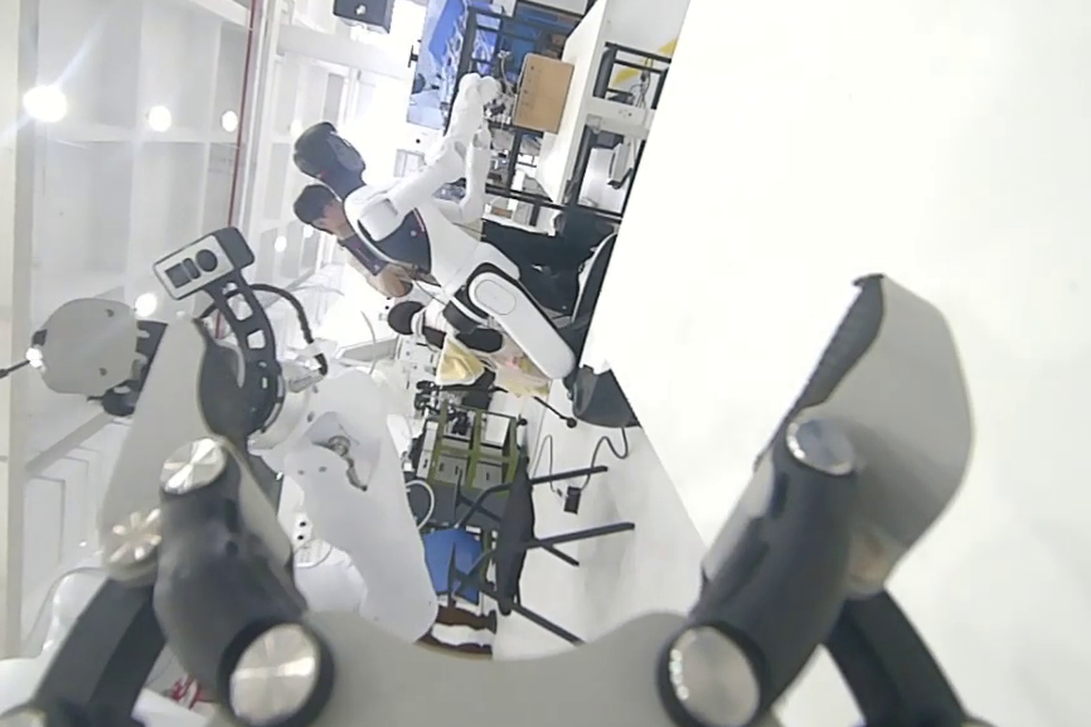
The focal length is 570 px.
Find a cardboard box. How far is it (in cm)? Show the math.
Pixel: (542, 90)
Edge pixels: (534, 129), (550, 58)
Size in the image = sqrt((550 - 534)^2 + (129 - 58)^2) = 73 px
Real size ≈ 22.5 cm
Depth = focal length * real size / size in the image = 570 * 22.5 / 73 = 175.7 cm
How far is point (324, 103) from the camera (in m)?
5.495
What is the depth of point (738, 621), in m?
0.062
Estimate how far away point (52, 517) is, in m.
3.884
